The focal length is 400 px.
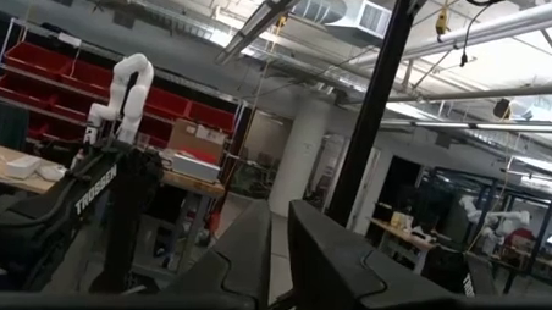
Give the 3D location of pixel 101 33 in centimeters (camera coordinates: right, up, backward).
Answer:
(-214.9, 149.8, -469.3)

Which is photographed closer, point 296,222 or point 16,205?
point 296,222

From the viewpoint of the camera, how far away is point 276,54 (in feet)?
16.429

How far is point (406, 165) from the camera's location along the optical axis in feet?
17.850

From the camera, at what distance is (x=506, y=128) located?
16.404ft

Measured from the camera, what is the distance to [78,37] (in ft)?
14.777

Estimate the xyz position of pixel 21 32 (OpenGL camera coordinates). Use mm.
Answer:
(-2666, 1285, -3900)

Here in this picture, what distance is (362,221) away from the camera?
5.452 m

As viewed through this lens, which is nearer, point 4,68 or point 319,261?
point 319,261

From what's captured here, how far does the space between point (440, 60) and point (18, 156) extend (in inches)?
155.29

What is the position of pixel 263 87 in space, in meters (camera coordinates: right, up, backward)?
(-0.184, 0.915, -5.356)

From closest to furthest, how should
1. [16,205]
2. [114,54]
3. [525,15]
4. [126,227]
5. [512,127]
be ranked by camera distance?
[16,205] → [126,227] → [525,15] → [114,54] → [512,127]

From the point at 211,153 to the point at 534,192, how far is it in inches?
169.21

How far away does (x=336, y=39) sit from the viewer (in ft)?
15.464

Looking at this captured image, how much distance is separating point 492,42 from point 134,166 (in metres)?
4.090

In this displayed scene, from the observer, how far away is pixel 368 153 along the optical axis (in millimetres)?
772

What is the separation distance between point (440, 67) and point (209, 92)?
2.630 metres

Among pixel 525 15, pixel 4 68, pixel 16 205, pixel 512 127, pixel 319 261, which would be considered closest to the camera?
pixel 319 261

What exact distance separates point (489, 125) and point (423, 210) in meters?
1.325

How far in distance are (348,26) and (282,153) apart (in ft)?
7.076

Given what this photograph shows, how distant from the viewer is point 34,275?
386 mm

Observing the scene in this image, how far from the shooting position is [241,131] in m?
4.825
